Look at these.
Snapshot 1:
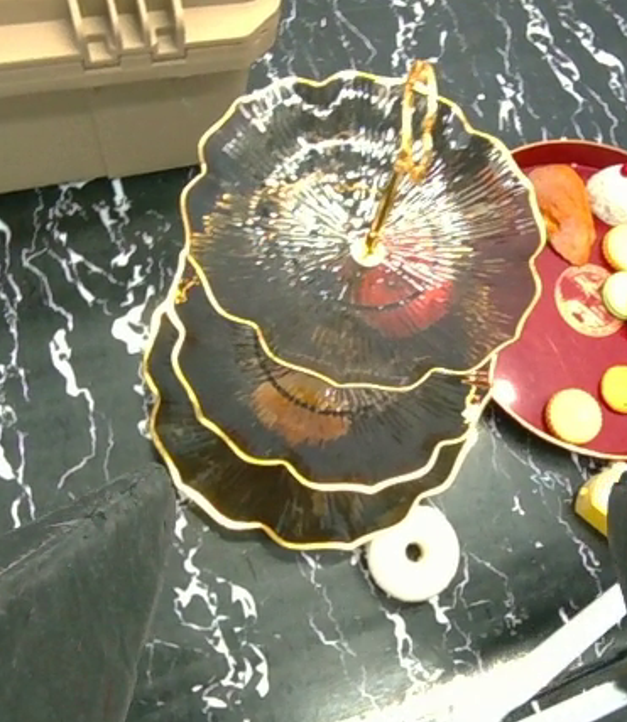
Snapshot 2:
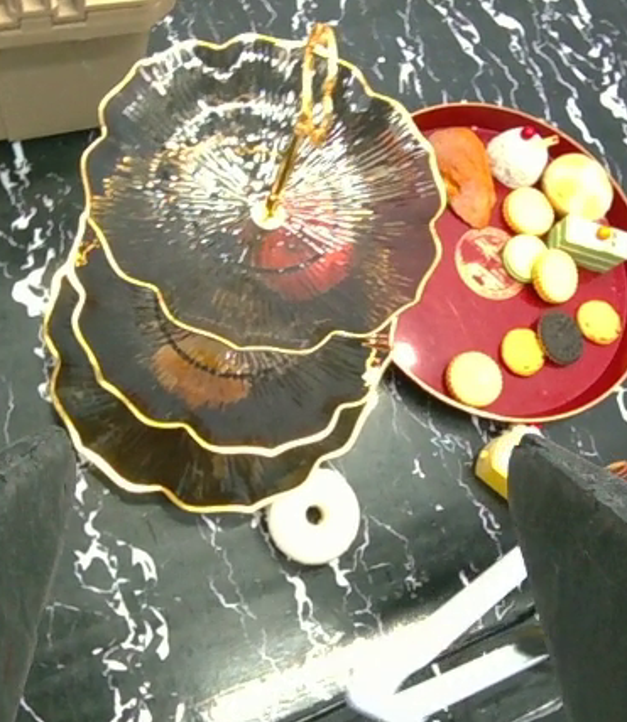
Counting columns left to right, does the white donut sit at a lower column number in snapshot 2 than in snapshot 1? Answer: yes
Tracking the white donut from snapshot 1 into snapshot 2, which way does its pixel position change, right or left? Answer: left
